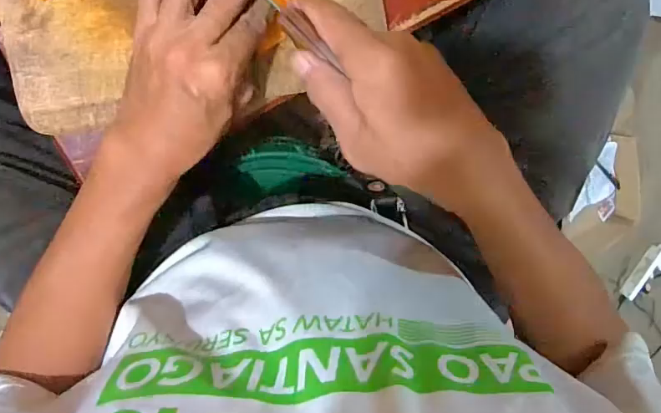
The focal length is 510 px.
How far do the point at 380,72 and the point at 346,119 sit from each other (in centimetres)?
3.3

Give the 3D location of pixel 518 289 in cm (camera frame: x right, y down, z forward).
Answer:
(12.3, 5.5, 31.4)

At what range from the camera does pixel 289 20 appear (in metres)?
0.29

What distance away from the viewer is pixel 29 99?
0.34 metres

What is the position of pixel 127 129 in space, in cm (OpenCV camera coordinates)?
(-13.2, -5.0, 31.2)

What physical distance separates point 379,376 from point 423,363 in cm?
2.6

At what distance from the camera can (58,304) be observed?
1.077ft

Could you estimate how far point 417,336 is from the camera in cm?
27.1

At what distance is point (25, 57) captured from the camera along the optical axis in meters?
0.33

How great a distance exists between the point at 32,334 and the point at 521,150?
0.42 meters

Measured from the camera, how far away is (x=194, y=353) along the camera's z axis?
0.27 meters

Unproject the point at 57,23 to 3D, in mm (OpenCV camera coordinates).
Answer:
(-199, -135, 323)

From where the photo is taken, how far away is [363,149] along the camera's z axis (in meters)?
0.28

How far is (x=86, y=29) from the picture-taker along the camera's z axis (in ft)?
1.07

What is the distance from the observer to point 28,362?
324 mm
